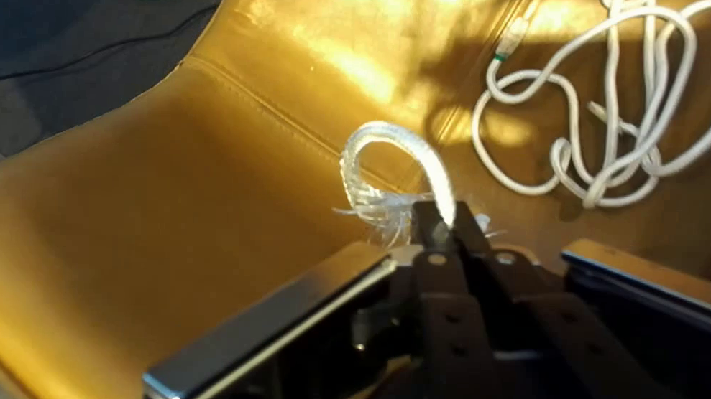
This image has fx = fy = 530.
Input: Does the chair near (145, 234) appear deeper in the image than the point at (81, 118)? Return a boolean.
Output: False
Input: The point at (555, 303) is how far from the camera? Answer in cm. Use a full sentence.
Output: Along the camera's viewing axis, the point at (555, 303) is 10.4 centimeters out.
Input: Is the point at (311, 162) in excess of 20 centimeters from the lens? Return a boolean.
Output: True
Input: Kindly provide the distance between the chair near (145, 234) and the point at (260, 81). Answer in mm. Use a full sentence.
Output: Between the chair near (145, 234) and the point at (260, 81), the distance is 184 millimeters.
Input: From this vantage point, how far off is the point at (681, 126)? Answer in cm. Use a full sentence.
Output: Looking through the camera, the point at (681, 126) is about 35.5 centimeters away.
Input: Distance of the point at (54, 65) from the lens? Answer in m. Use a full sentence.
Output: In camera coordinates, the point at (54, 65) has a depth of 1.433 meters.
